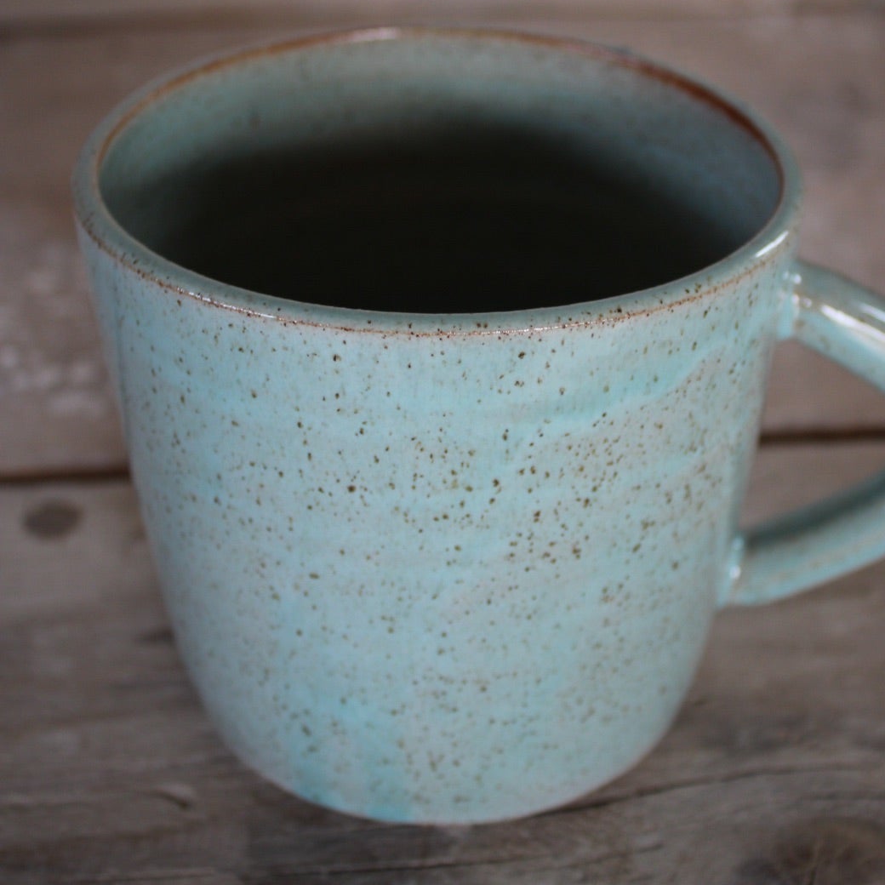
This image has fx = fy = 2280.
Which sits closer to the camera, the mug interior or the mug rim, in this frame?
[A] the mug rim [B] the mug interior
A
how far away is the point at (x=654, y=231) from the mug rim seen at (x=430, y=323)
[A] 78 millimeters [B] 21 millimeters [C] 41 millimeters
A
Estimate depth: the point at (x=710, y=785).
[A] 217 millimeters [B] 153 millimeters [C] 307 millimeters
C
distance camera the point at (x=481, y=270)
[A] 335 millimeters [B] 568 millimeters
A
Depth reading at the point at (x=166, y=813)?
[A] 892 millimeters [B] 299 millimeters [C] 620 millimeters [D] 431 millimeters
B
